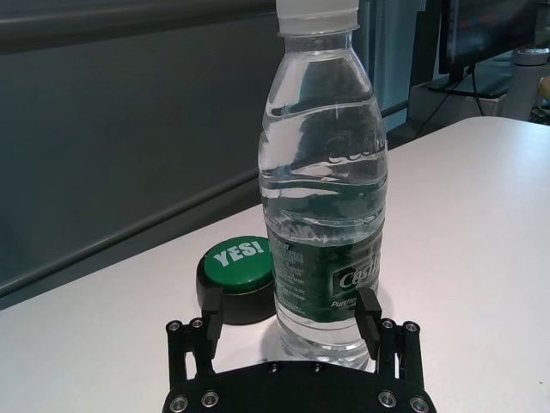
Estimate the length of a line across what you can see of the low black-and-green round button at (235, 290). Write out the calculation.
True size ≈ 7.5 cm
Edges: (231, 238), (238, 325)
Size in pixels = √((238 - 231)² + (325 - 238)²) = 87 px
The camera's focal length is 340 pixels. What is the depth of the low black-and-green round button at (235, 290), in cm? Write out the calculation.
Distance from the camera = focal length × true size / size in pixels = 340 × 7.5 / 87 = 29.3 cm
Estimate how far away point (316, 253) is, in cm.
15.6
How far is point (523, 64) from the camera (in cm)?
81.9
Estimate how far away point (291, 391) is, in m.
0.100
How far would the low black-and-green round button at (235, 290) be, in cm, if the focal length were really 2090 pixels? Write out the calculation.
Distance from the camera = focal length × true size / size in pixels = 2090 × 7.5 / 87 = 180.2 cm
